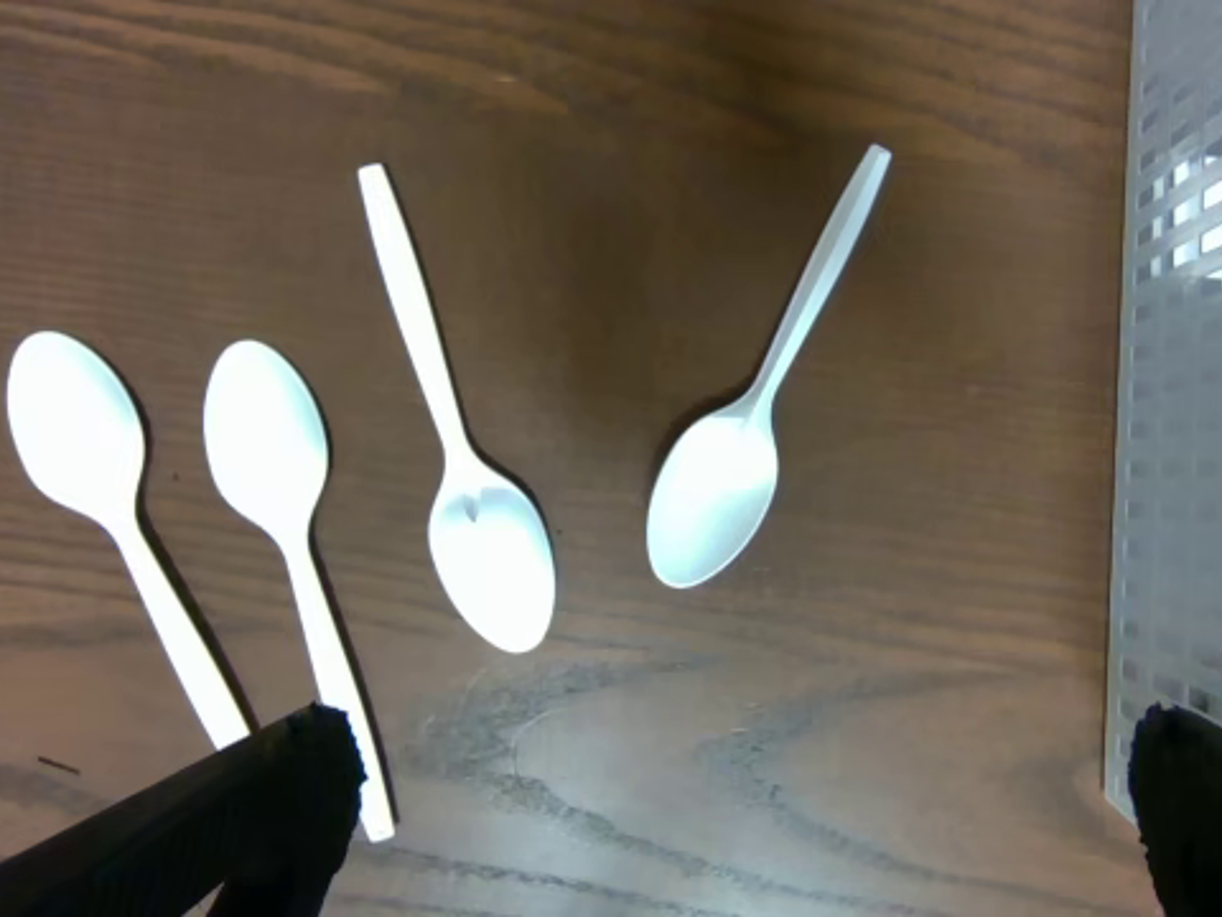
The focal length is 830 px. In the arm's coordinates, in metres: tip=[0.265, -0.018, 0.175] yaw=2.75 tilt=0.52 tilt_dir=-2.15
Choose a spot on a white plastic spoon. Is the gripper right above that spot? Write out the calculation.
White plastic spoon: at (490, 538)
Going straight down, the gripper lands at: (676, 589)
Error right in the image ≈ -0.062 m
Error up in the image ≈ 0.017 m
Image right, in the arm's axes = (cos(yaw), sin(yaw)) = (cos(2.75), sin(2.75)) = (-0.924, 0.382)
Image up, in the arm's axes = (-sin(yaw), cos(yaw)) = (-0.382, -0.924)
Move = error right × image right + error up × image up = -0.062 × (-0.924, 0.382) + 0.017 × (-0.382, -0.924) = (0.051, -0.039) m
Target = tip + move = (0.265, -0.018) + (0.051, -0.039) = (0.316, -0.057) m
Distance to move = √(0.051² + (-0.039)²) = 0.064 m
Lined up (within 0.02 m)? 0.064 ≥ 0.02, so no
